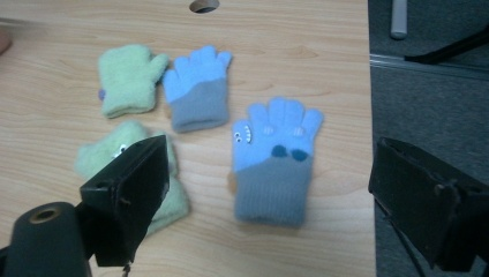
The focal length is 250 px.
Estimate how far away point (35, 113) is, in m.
0.297
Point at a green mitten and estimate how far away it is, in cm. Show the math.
Location: (132, 70)
Opposite edges: (100, 80), (157, 80)
Apparent span = 157 - 100 = 57 px
Physical span ~ 6.9 cm
Distance = focal length * physical span / apparent span = 250 * 6.9 / 57 = 30.3 cm
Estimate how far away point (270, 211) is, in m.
0.191
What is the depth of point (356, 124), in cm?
25.1
